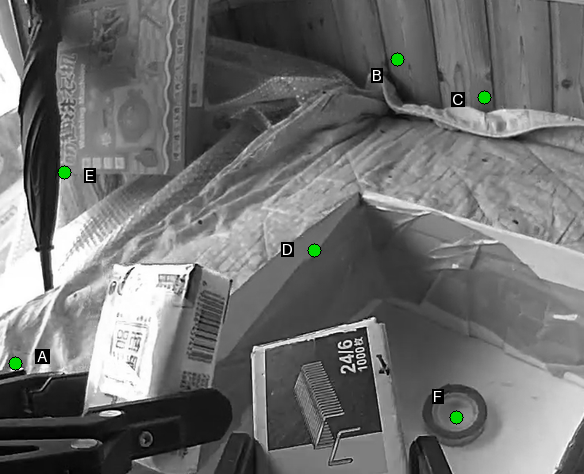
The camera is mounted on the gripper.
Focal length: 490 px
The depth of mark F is 32.1 cm.
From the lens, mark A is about 50.6 cm away.
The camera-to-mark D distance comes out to 36.7 cm.
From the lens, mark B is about 72.9 cm away.
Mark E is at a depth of 85.0 cm.
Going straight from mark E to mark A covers 44.8 cm.
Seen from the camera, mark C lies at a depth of 65.0 cm.
